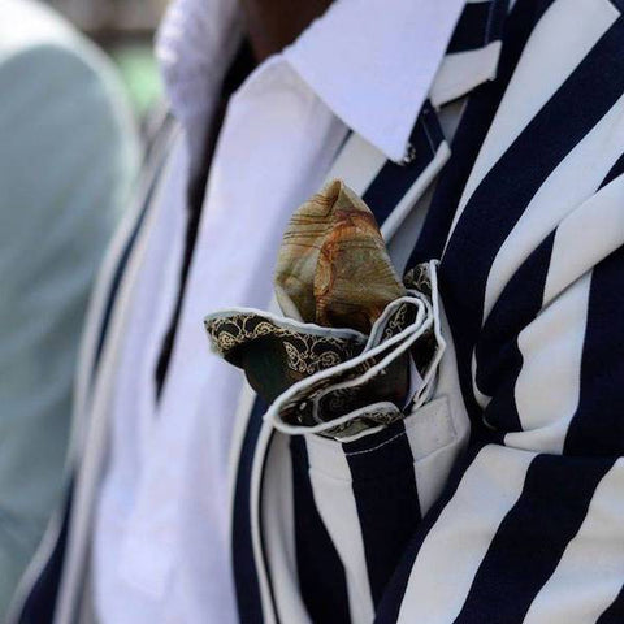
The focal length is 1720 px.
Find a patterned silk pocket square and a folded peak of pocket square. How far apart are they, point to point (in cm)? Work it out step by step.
Patterned silk pocket square: at (326, 351), depth ≈ 72.7 cm
Folded peak of pocket square: at (336, 263), depth ≈ 72.5 cm
Difference in the image plane ≈ 3.8 cm
Depth difference = 72.7 − 72.5 = 0.2 cm
Straight-line distance = √(difference in the image plane² + depth difference²) = √(3.8² + 0.2²) = 3.8 cm
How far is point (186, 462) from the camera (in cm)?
86.4
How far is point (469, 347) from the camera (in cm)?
75.8
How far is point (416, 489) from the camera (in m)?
0.769
